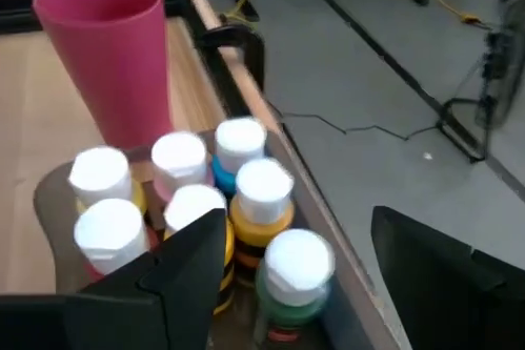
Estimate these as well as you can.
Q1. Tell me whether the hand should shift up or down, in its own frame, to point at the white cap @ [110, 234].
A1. down

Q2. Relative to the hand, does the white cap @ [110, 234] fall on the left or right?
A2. left

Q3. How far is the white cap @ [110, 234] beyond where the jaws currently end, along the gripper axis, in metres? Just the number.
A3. 0.026

